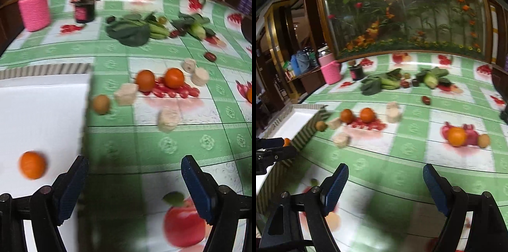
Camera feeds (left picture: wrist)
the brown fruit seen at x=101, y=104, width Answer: Roughly 2.3 cm
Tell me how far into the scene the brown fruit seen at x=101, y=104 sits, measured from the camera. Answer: Roughly 18.6 cm
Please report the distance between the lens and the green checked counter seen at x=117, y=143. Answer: Roughly 18.1 cm
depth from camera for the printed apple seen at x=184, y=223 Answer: Roughly 13.4 cm
